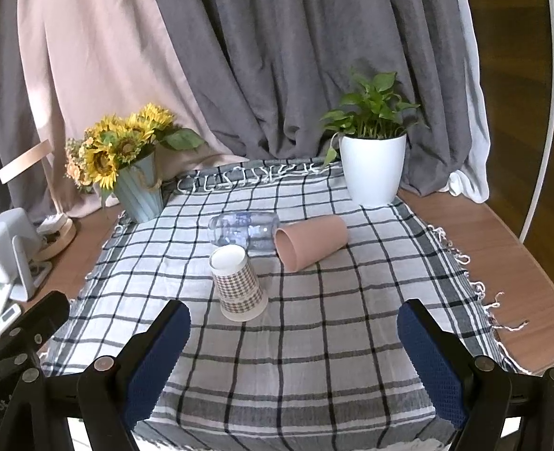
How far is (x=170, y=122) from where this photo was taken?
0.673m

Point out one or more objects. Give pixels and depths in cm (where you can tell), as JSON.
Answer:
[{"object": "clear glass", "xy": [244, 227]}, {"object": "pink cup", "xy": [311, 240], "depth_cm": 44.3}, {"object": "white plant pot", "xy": [372, 168], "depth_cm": 53.7}, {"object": "sunflower vase", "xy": [140, 192], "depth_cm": 64.4}, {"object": "houndstooth paper cup", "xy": [238, 282], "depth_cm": 37.2}, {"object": "checked cloth", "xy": [313, 324], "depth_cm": 37.7}]

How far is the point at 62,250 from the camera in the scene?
0.654m

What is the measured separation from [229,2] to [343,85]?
0.337 m

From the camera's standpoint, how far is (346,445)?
254 millimetres

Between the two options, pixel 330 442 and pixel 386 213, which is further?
pixel 386 213

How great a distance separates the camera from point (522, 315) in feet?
0.989

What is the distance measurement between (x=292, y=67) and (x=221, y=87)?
175 millimetres

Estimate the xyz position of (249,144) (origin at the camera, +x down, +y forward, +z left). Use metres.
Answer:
(-0.208, 0.726, 0.071)

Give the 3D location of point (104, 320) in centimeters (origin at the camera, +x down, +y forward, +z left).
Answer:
(16.5, 42.7, 30.5)

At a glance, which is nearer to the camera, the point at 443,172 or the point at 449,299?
the point at 449,299

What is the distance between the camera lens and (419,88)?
50.7cm

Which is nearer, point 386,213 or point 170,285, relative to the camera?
point 170,285

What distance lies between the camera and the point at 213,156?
0.794 meters

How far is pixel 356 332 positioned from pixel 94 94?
0.809 meters

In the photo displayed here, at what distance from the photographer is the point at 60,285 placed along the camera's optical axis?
527 millimetres

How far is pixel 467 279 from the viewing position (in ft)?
1.226

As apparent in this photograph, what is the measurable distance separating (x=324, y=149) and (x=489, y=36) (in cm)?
50.3
